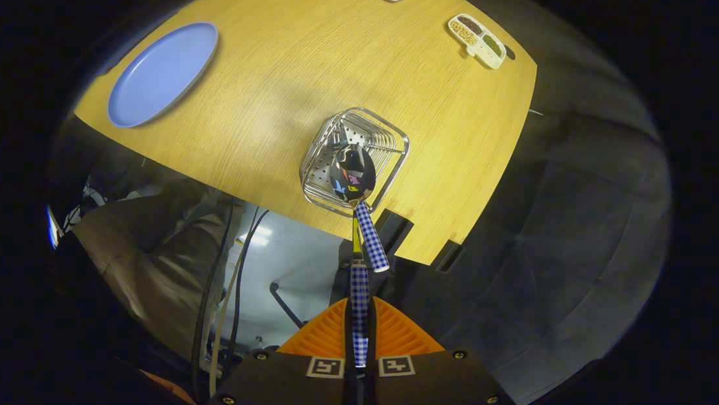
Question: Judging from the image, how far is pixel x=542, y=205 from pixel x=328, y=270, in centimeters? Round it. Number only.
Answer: 123

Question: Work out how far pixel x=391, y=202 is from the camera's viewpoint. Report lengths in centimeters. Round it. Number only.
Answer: 33

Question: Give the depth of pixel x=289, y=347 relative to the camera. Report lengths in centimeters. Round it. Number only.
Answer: 7

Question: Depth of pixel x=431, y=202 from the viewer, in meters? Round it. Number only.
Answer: 0.36

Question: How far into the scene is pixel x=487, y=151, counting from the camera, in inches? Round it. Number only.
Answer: 14

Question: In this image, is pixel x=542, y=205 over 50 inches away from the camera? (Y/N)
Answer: N.

